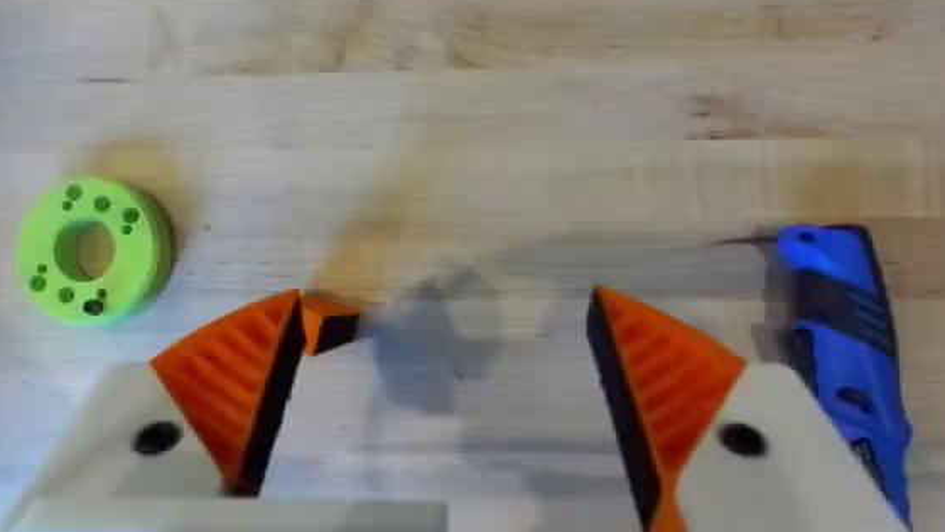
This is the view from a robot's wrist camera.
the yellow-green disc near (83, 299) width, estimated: 9cm
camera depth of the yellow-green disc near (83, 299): 36cm
